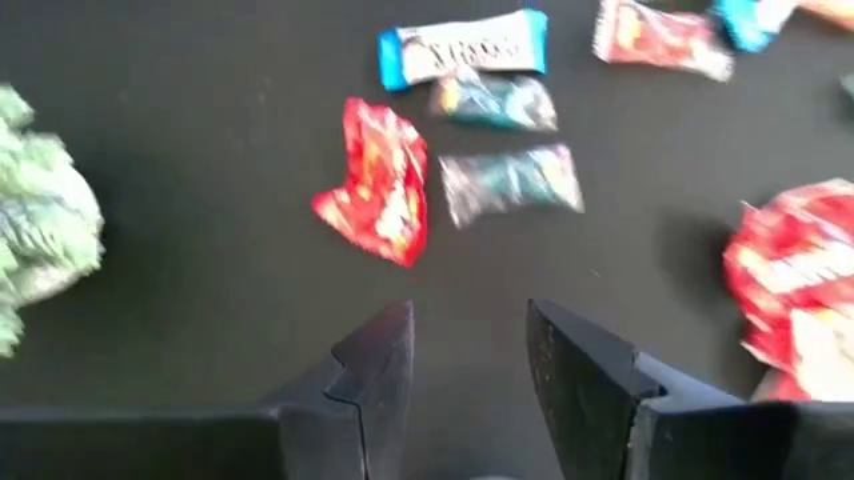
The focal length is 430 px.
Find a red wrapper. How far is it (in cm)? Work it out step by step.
Pixel: (371, 208)
Edge pixels: (361, 245), (403, 119)
Span in pixels = sqrt((403 - 361)^2 + (245 - 119)^2) = 133 px
True span: about 7.5 cm
Distance from the camera = focal length * true span / span in pixels = 430 * 7.5 / 133 = 24.2 cm
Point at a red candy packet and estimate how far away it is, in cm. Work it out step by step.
Pixel: (790, 251)
Edge pixels: (788, 191), (788, 374)
Span in pixels = 374 - 191 = 183 px
True span: about 9.8 cm
Distance from the camera = focal length * true span / span in pixels = 430 * 9.8 / 183 = 23.0 cm
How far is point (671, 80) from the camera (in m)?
0.24
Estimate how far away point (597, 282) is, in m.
0.25
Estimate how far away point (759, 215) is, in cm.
23.7
